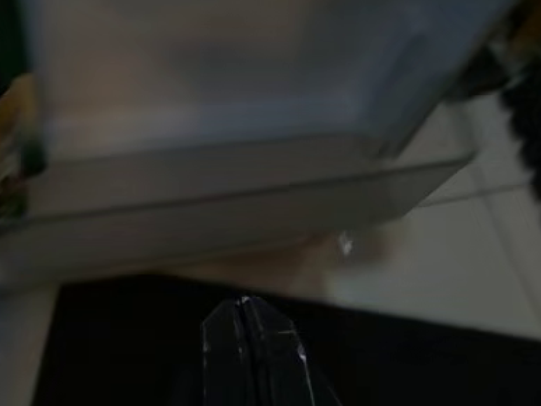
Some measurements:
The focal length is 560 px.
- pixel [211, 346] depth (from camera): 8.8 cm
- pixel [65, 107] depth value: 36.0 cm
- depth diff pixel [498, 154] - pixel [202, 84]: 52.9 cm
